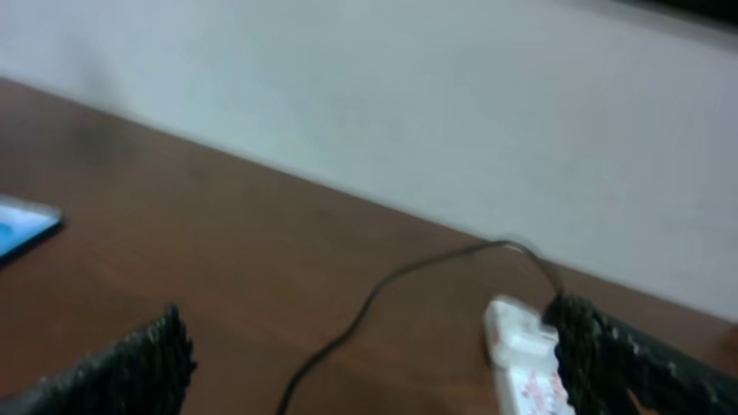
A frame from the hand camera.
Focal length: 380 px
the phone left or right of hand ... left
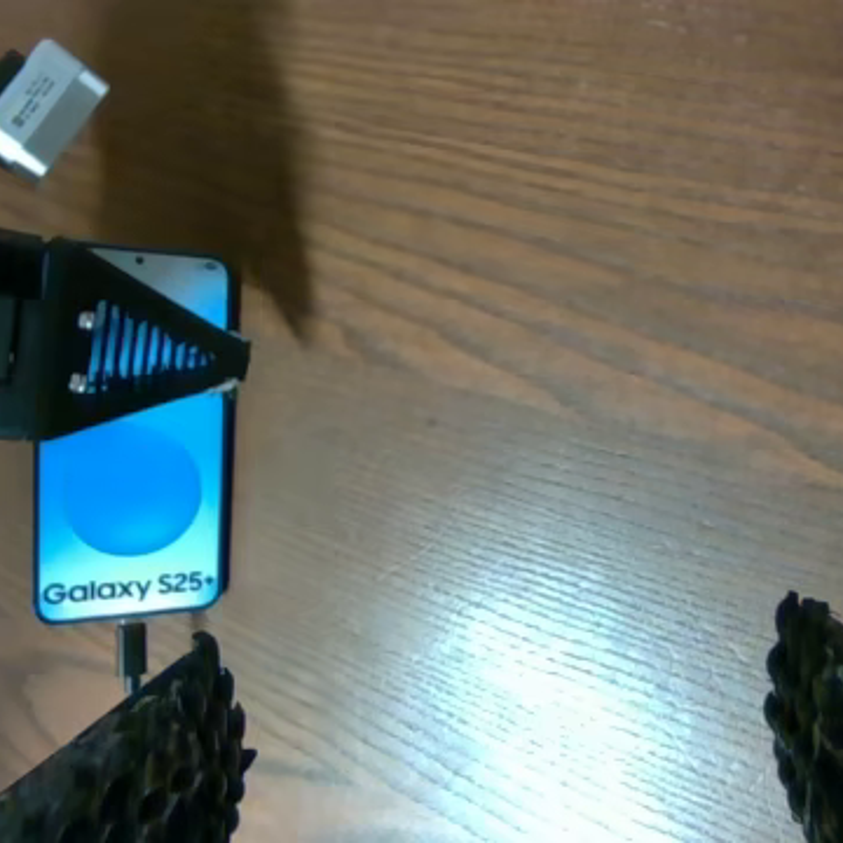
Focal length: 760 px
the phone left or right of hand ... left
